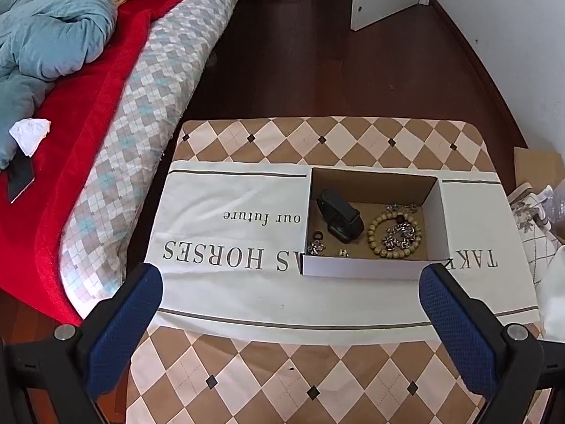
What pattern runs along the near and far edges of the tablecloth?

It has a brown and cream diamond pattern with small dark diamonds.

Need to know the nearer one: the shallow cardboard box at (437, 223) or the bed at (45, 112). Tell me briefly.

The shallow cardboard box.

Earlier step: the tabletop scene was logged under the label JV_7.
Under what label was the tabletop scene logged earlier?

It was logged under the label JV_7.

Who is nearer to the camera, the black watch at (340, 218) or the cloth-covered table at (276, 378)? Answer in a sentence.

The cloth-covered table is closer to the camera.

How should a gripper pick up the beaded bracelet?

Pinch it gently by a few beads and lift slowly so that it doesn't snag on nearby items.

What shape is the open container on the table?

Rectangular

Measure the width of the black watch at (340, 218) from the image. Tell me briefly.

Something like 3 in.

